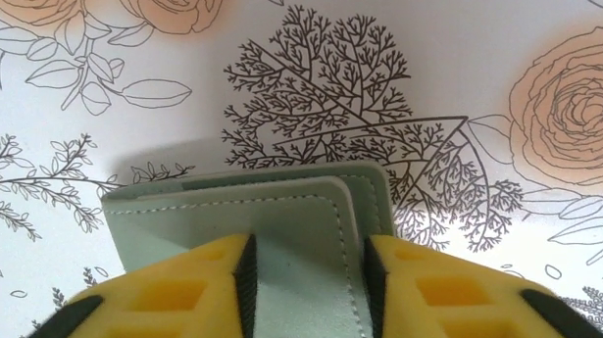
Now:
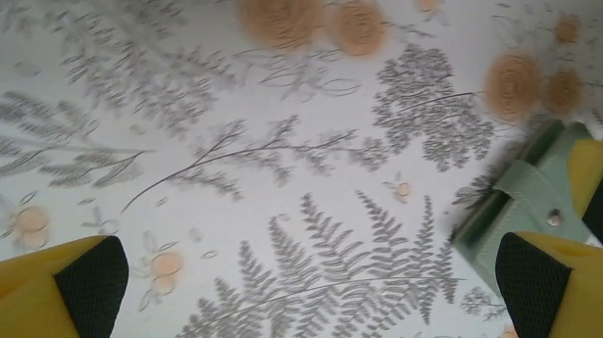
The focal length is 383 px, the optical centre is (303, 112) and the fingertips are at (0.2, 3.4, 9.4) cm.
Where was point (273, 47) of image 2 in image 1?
[30, 23]
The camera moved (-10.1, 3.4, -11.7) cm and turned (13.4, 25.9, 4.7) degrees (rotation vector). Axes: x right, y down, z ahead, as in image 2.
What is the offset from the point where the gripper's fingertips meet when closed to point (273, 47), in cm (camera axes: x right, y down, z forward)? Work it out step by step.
Same point in image 1: (30, 23)
Lens distortion: small
Corrected for the turn = (30, 23) rotated by (-13.4, -25.9, -4.7) degrees = (-387, 134)
Shift in x = -387 - 273 = -660 px
Pixels from centre = -387 - 303 = -690 px
Depth = (focal length * move right - pixels from centre * move ahead) / shift = (383 * (-10.1) - (-690) * (-11.7)) / (-660) = (-3868.3 - 8073) / (-660) = -11941.3 / (-660) = 18.1 cm
Right of the camera = (x - centre x) * depth / focal length = (273 - 303) * 18.1 / 383 = -1.4 cm
Down from the camera = (y - centre y) * depth / focal length = (47 - 112) * 18.1 / 383 = -3.1 cm
Offset = (right, down, depth) - fingertips = (-1.4, -3.1, 18.1) - (0.2, 3.4, 9.4) = (-1.6, -6.5, 8.7) cm
Would closing now pinch that exact spot? no
